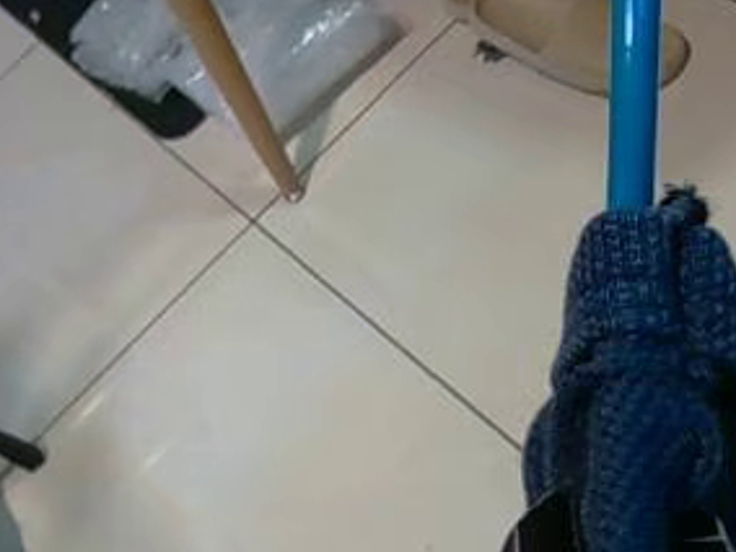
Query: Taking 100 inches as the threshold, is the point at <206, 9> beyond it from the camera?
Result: No.
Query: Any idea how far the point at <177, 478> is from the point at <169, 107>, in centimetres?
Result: It's about 54.1 centimetres.
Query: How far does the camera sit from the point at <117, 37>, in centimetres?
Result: I'd estimate 153.0 centimetres.
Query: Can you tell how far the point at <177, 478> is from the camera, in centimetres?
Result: I'd estimate 122.2 centimetres.
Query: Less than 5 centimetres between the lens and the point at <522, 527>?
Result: No.
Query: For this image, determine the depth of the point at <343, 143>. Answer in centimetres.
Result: About 136.7 centimetres.
